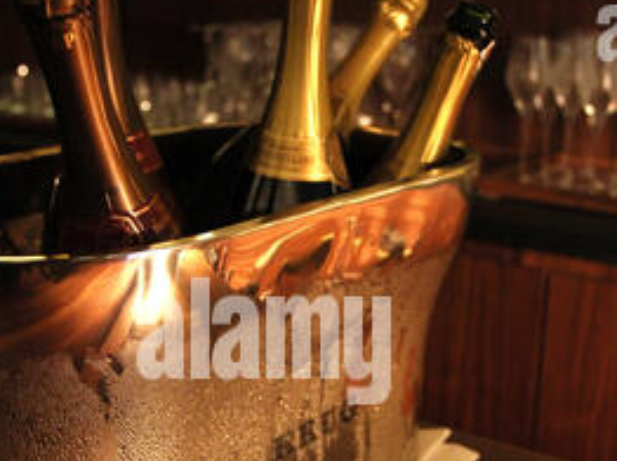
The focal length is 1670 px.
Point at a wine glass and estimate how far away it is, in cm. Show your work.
Location: (566, 104)
Opposite edges: (564, 36), (568, 191)
Span in the image = sqrt((568 - 564)^2 + (191 - 36)^2) = 155 px
Real span ≈ 16.0 cm
Distance from the camera = focal length * real span / span in the image = 1670 * 16.0 / 155 = 172.4 cm
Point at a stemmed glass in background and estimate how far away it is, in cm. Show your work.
Location: (528, 92)
Opposite edges: (523, 184), (528, 36)
Span in the image = sqrt((528 - 523)^2 + (184 - 36)^2) = 148 px
Real span ≈ 15.6 cm
Distance from the camera = focal length * real span / span in the image = 1670 * 15.6 / 148 = 176.0 cm
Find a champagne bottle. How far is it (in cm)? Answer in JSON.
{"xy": [300, 74], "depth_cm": 92.4}
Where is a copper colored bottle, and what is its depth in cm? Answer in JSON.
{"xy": [81, 99], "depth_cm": 80.2}
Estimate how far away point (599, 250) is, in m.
1.568
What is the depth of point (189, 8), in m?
2.259
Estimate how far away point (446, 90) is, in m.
0.914
